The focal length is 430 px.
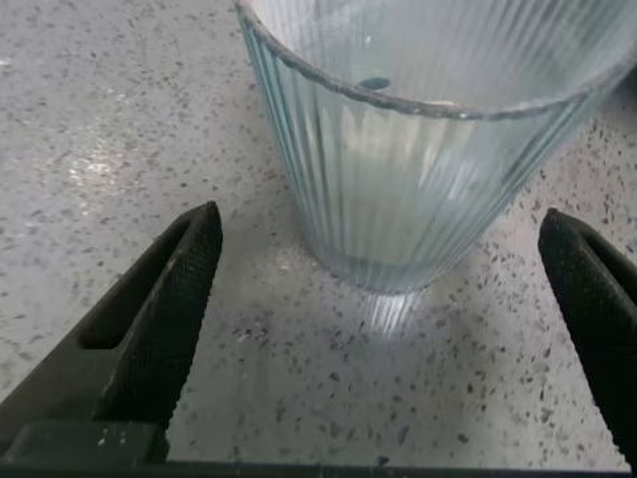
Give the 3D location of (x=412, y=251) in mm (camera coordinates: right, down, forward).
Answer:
(27, 4, 120)

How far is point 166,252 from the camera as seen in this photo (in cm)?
9.9

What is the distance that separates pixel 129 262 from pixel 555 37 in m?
0.16

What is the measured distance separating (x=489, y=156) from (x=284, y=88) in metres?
0.04

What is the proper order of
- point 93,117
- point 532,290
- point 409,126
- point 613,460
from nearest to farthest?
point 409,126
point 613,460
point 532,290
point 93,117

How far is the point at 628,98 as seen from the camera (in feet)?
0.66

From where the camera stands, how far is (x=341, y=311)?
0.529 ft

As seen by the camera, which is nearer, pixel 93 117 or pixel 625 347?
pixel 625 347

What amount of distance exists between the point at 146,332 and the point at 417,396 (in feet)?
0.33

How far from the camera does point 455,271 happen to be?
166 mm

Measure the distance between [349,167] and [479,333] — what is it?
0.10 meters

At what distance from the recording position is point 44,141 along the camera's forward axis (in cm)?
20.1

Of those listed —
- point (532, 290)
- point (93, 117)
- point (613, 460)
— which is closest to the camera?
point (613, 460)

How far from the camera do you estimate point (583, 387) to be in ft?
0.48

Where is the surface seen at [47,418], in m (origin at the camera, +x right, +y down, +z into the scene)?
(-0.040, 0.026, 0.065)

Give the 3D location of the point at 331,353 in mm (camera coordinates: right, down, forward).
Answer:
(5, 41, 155)

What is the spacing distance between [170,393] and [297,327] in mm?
73

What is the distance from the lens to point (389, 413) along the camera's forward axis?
5.71 inches

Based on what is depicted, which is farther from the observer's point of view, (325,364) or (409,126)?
(325,364)

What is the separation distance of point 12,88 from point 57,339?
0.14 meters

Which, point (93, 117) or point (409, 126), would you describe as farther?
point (93, 117)

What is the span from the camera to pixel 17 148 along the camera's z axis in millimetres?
200

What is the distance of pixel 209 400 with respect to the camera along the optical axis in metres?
0.15
